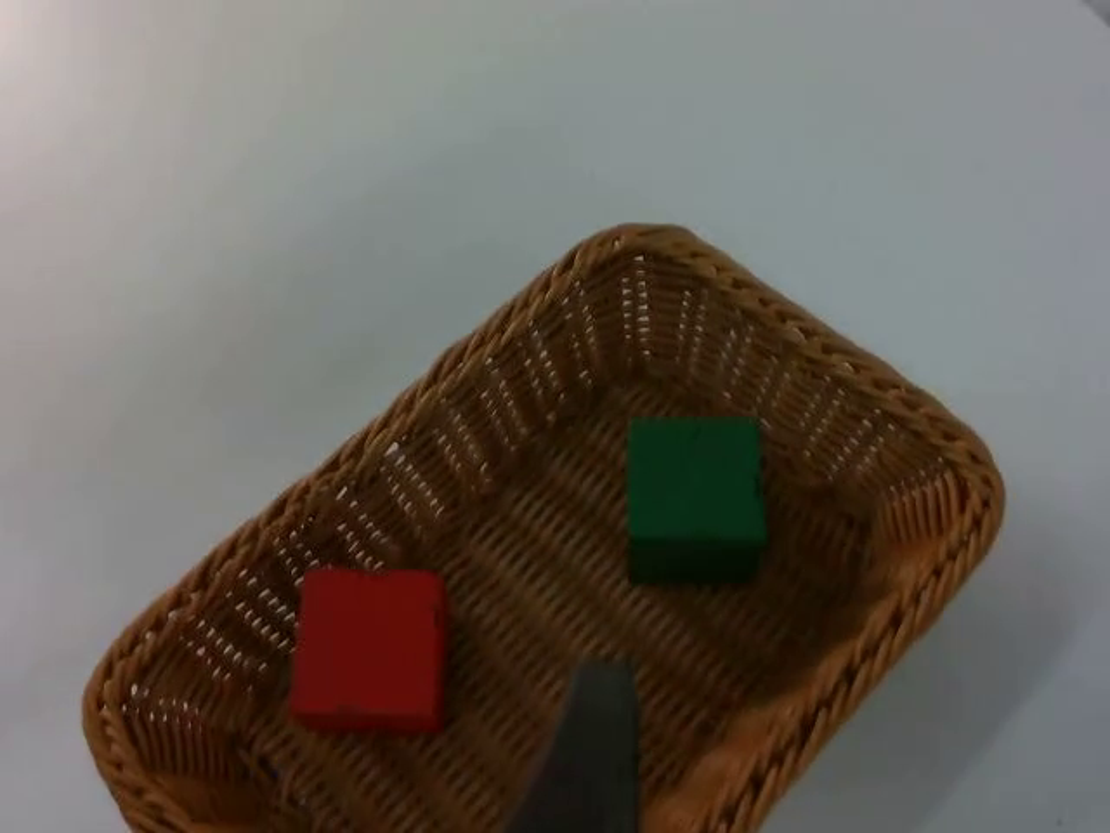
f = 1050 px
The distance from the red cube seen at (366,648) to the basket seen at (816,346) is 20.0 cm.
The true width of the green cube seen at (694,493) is 4.9 cm.
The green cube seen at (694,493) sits 38.0 cm from the camera.
